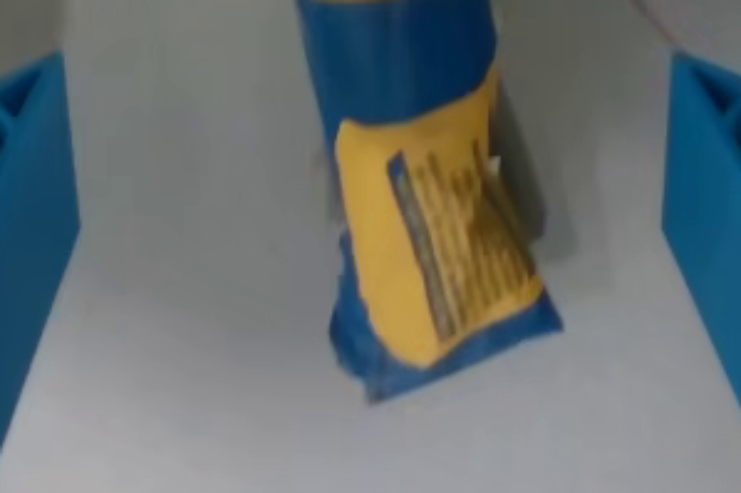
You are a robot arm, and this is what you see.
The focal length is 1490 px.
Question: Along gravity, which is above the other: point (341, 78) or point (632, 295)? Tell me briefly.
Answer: It's point (341, 78).

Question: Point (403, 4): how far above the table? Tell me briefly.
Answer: Its height is 1.3 inches.

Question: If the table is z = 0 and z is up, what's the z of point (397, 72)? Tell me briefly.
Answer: It's 1.3 inches up.

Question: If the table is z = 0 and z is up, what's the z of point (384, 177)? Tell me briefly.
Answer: Its height is 1.2 inches.

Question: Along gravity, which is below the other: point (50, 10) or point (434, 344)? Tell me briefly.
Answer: It's point (50, 10).

